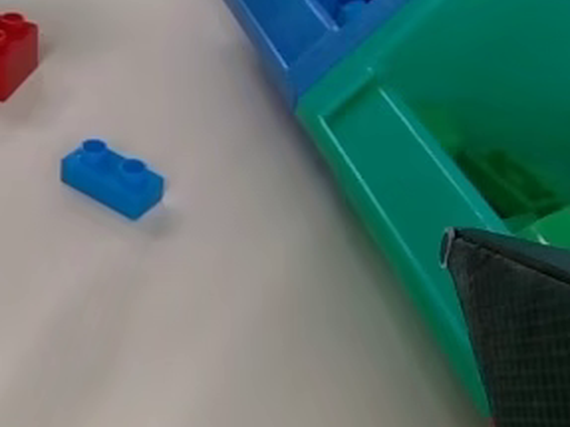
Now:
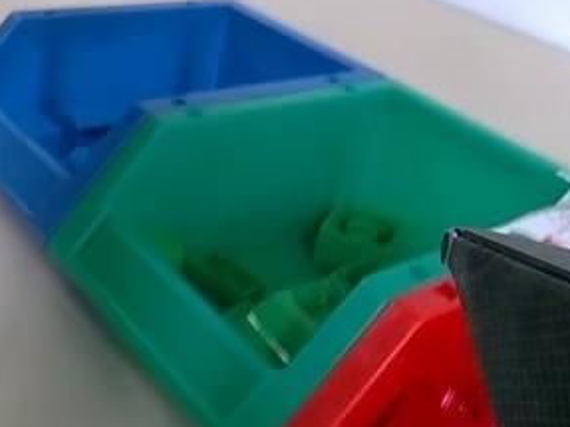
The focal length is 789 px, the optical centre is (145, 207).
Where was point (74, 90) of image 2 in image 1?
out of view
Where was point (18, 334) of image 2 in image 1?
[246, 200]
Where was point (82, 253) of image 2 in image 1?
[336, 118]
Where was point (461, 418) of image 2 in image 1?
out of view
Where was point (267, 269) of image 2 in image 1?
[568, 184]
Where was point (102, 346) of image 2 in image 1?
[339, 232]
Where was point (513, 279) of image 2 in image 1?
on the gripper
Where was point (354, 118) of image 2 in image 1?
out of view
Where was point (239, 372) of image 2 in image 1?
hidden
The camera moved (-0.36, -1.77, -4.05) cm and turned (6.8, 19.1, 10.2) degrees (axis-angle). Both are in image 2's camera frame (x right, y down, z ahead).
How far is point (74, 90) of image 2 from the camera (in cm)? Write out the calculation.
Match in image 1: out of view, so can't triangulate
Depth ≈ 40.7 cm
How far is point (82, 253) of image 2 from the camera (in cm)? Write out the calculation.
Match in image 1: (336, 118)
Lens distortion: small
Corrected for the turn = (336, 118) rotated by (-6.8, -19.1, -10.2) degrees = (60, 205)
Parallax in y = 205 − 253 = -48 px
Pixels from centre = 205 − 207 = -2 px
Depth = (focal length × move down − pixels from centre × move ahead) ÷ parallax = (789 × (-1.77) − (-2) × (-4.05)) ÷ (-48) = (-1396.53 − 8.1) ÷ (-48) = -1404.63 ÷ (-48) = 29.3 cm
